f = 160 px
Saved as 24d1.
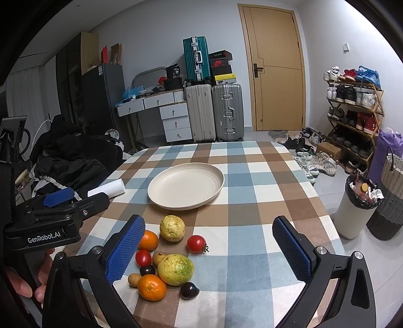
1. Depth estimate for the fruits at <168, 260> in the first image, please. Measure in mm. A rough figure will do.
179mm
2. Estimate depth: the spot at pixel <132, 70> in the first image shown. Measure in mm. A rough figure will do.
1676mm
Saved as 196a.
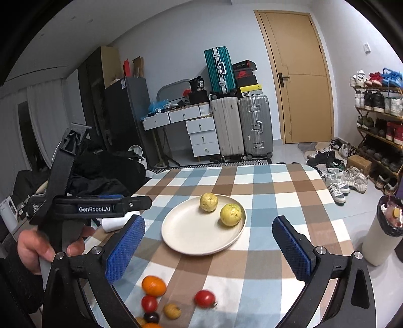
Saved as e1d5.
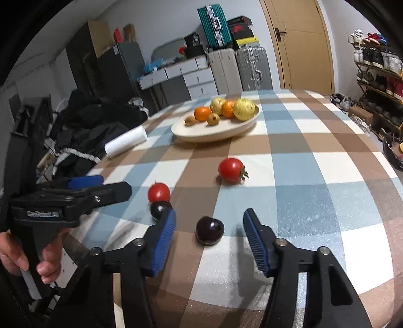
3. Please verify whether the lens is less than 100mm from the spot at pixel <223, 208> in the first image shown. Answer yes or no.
No
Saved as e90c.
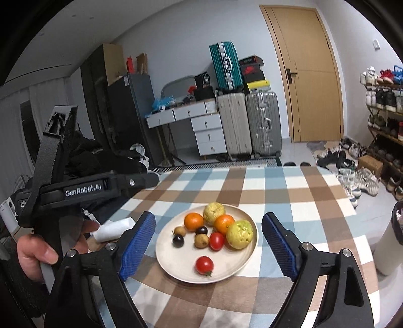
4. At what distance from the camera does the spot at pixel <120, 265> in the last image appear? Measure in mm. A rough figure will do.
60mm
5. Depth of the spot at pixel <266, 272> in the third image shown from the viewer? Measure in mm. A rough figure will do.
62mm
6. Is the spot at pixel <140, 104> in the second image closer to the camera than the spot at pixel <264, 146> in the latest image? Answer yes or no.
No
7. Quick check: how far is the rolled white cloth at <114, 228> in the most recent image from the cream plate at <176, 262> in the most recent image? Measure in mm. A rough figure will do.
194mm
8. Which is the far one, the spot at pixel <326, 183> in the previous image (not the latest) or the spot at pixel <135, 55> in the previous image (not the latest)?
The spot at pixel <135, 55> in the previous image (not the latest)
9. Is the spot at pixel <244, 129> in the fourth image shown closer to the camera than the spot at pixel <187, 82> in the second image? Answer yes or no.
Yes
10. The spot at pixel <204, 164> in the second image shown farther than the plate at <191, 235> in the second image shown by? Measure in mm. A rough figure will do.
1546mm
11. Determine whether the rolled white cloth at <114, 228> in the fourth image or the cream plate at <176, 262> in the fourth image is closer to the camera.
The cream plate
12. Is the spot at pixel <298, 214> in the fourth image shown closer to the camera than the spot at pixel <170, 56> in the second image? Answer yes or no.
Yes
